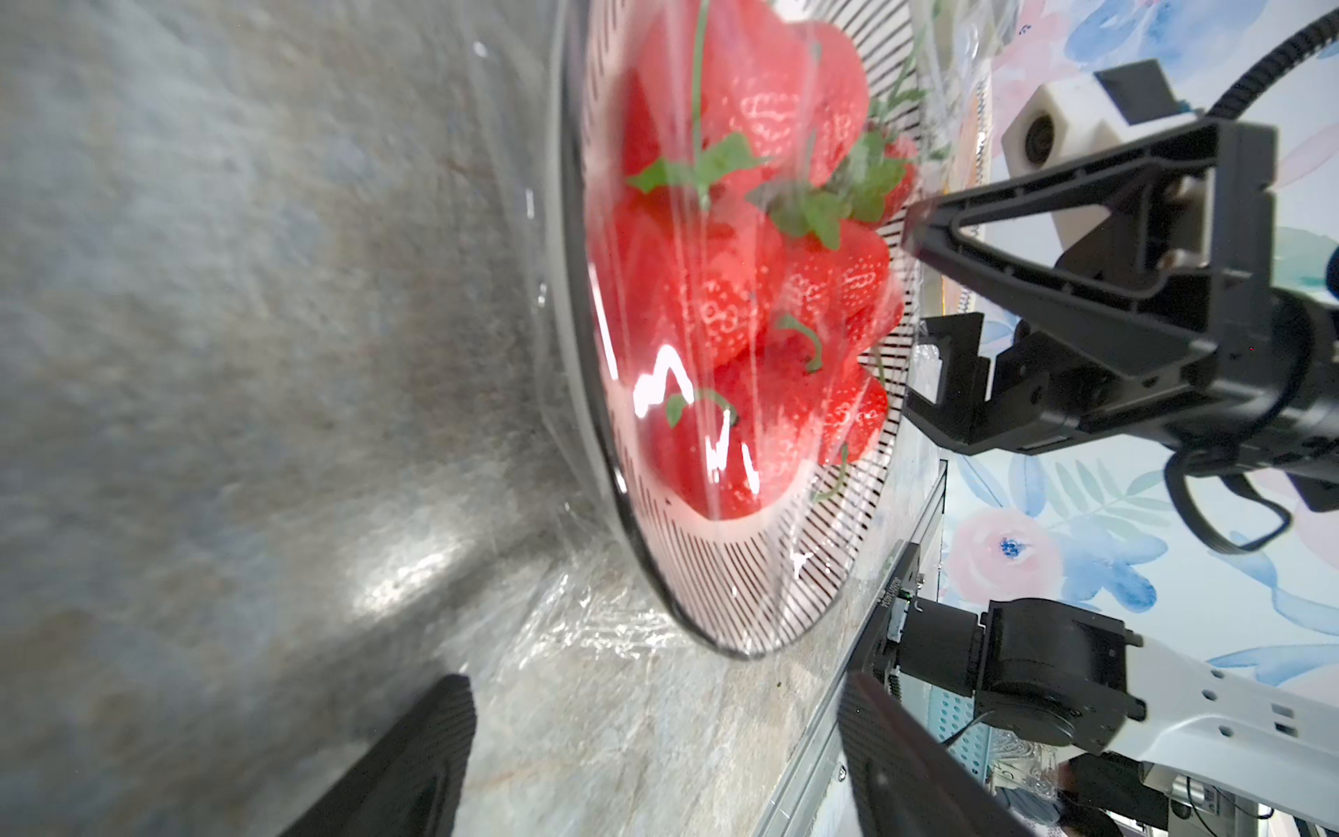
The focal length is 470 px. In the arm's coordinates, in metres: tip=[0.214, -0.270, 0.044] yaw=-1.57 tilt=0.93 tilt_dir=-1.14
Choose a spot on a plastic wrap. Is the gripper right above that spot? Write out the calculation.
Plastic wrap: at (600, 622)
Going straight down, the gripper lands at: (561, 635)
Offset right in the image: about 0.013 m
Offset up in the image: about -0.003 m
Image right, in the arm's axes = (cos(yaw), sin(yaw)) = (cos(-1.57), sin(-1.57)) = (0.001, -1.000)
Image up, in the arm's axes = (-sin(yaw), cos(yaw)) = (1.000, 0.001)
Move = offset right * image right + offset up * image up = 0.013 * (0.001, -1.000) + (-0.003) * (1.000, 0.001) = (-0.003, -0.013) m
New position = tip + move = (0.214, -0.270) + (-0.003, -0.013) = (0.211, -0.283) m
Length of the move = sqrt((-0.003)^2 + (-0.013)^2) = 0.013 m
Lined up (within 0.02 m)? 0.013 < 0.02, so yes
